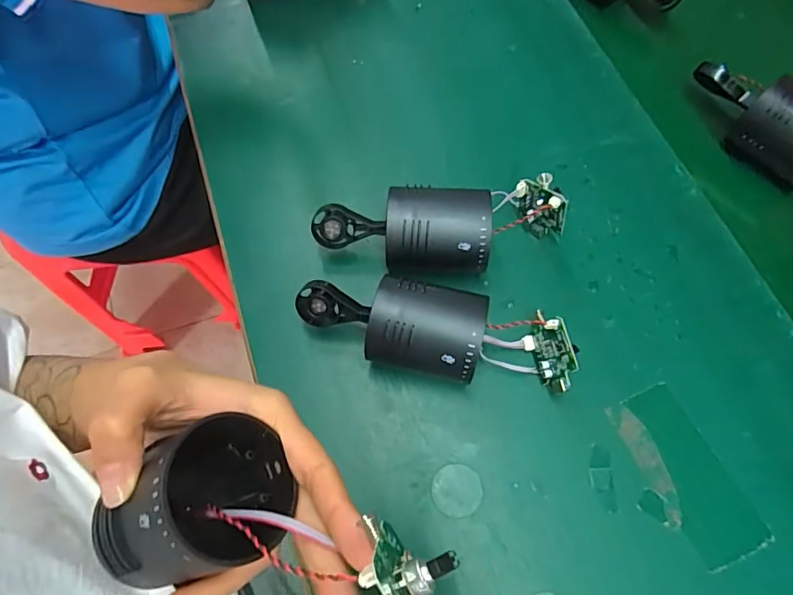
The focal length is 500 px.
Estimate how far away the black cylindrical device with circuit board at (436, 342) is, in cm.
30.6
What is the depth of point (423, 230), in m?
0.31
